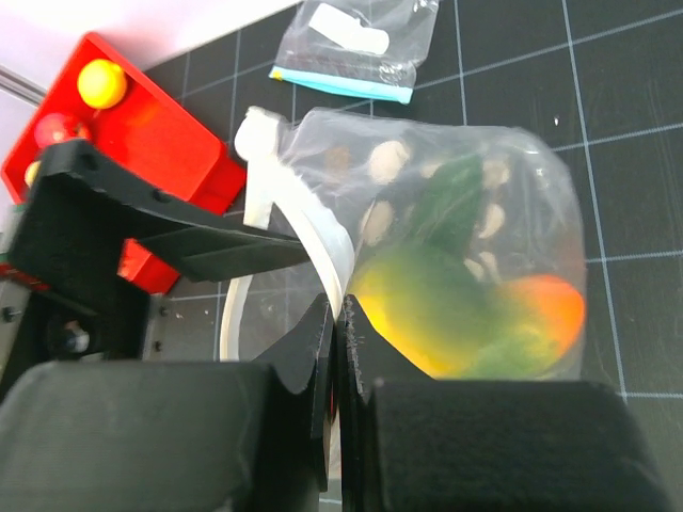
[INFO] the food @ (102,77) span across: 3.1 in
